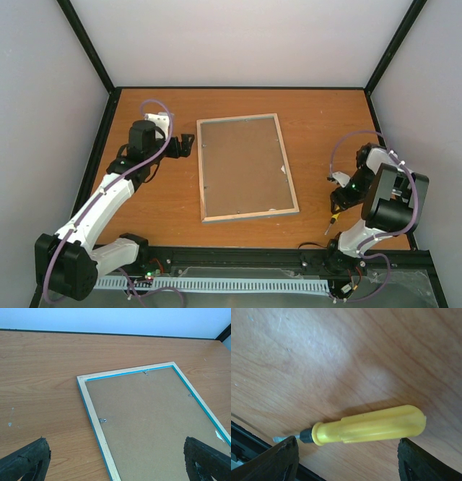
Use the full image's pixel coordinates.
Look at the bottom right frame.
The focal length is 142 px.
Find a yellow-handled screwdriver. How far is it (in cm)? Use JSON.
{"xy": [371, 425], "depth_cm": 9.4}
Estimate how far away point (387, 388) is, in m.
0.09
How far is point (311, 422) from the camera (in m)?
0.13
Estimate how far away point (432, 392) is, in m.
0.08
